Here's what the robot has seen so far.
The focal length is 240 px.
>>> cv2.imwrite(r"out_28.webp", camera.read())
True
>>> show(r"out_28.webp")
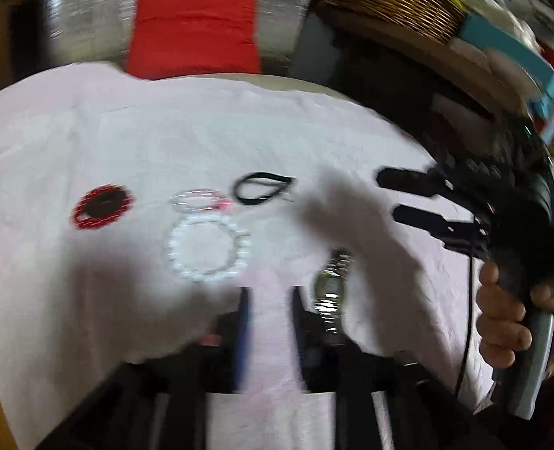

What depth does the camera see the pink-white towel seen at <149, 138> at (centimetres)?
27.2
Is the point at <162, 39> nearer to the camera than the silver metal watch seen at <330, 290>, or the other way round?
silver metal watch seen at <330, 290>
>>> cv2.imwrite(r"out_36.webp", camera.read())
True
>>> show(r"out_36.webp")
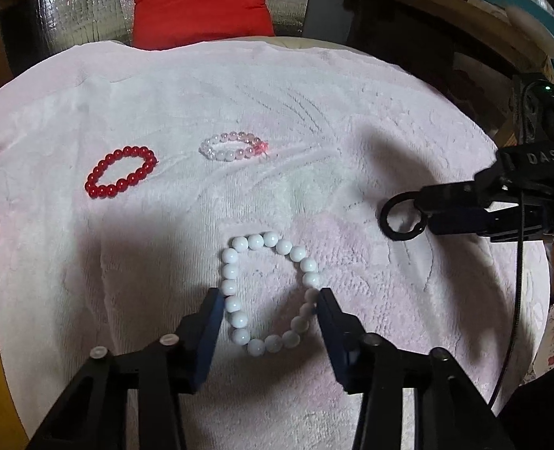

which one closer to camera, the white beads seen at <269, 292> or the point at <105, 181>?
white beads seen at <269, 292>
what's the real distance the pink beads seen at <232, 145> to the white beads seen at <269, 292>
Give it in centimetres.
12.2
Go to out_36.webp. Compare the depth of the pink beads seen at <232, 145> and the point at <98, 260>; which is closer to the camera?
point at <98, 260>
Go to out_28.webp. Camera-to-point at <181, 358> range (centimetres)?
6.4
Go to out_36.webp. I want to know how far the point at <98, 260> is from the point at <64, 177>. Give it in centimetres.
11.7
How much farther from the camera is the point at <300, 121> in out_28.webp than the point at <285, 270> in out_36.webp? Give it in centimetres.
22.6
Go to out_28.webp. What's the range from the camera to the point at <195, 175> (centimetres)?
24.2
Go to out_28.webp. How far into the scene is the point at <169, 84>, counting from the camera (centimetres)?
40.2
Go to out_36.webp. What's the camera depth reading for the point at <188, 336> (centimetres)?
8.0
